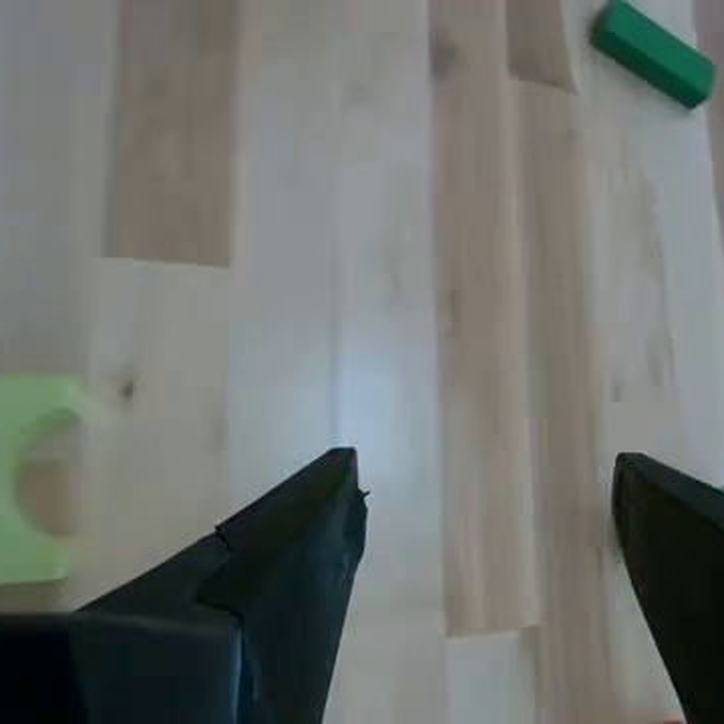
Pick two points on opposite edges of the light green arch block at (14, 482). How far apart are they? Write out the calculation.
Real span ≈ 6.0 cm
Opposite edges: (7, 584), (22, 375)
Span in the image = √((22 − 7)² + (584 − 375)²) = 210 px
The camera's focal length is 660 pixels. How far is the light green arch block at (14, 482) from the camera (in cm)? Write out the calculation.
Depth = focal length × real span / span in the image = 660 × 6.0 / 210 = 18.9 cm
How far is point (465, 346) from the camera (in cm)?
28.7
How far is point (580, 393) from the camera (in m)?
0.31
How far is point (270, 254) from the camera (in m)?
0.26
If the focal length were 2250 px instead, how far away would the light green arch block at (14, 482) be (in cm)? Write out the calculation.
Depth = focal length × real span / span in the image = 2250 × 6.0 / 210 = 64.3 cm
